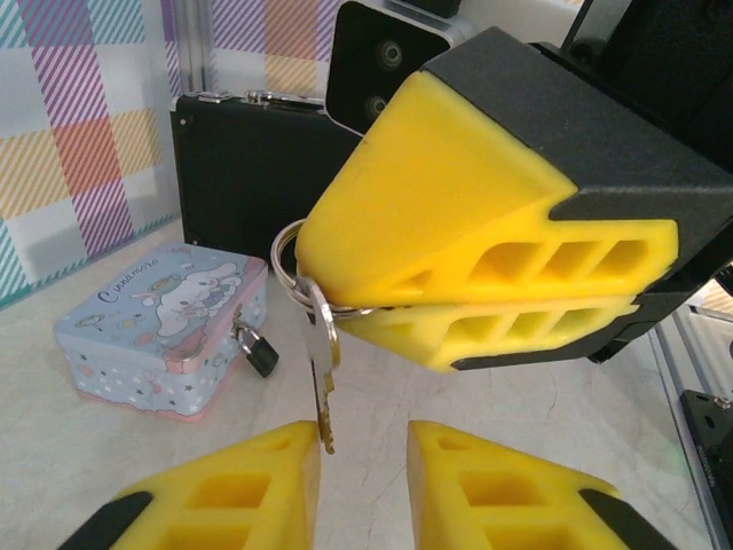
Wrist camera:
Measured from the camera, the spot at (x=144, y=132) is 26.8 in away.
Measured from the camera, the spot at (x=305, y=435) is 3.2 in away.
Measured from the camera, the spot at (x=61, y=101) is 21.4 in away.
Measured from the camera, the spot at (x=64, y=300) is 20.5 in away.
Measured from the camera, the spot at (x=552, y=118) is 2.8 in away.
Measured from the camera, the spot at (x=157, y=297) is 16.4 in away.
